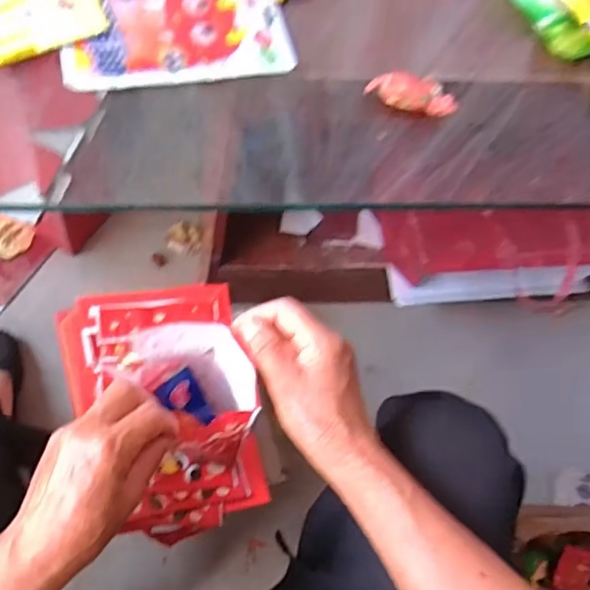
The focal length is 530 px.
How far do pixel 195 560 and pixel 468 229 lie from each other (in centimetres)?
58.7

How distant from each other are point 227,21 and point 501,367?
2.355ft

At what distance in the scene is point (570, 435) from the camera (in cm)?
92.9

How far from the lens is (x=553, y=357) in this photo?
3.163 feet

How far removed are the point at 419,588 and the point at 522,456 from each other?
2.286ft

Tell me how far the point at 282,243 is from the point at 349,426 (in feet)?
1.701

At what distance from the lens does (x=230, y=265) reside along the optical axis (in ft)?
2.683

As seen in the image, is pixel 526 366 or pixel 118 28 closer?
pixel 118 28

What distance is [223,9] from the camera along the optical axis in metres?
0.501

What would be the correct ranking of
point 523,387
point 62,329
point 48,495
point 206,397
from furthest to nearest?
point 523,387, point 62,329, point 206,397, point 48,495

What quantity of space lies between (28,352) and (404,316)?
626 mm

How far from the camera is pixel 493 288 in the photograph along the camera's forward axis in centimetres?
78.2

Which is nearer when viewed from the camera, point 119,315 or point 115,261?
point 119,315

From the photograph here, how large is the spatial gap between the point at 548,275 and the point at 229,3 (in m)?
0.521

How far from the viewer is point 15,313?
82.0 cm

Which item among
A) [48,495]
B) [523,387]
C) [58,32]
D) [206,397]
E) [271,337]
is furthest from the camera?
[523,387]

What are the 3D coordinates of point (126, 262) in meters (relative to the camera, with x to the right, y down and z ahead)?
(-0.292, -0.052, 0.903)

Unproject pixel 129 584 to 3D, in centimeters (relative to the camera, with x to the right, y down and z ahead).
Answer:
(-23.2, 41.1, 67.4)

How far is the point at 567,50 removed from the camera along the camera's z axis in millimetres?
549

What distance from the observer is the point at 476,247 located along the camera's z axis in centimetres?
75.7

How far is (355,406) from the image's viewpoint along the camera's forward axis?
0.359 meters

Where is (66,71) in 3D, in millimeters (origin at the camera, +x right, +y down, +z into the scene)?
(-185, -175, 434)

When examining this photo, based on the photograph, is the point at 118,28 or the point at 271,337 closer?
the point at 271,337
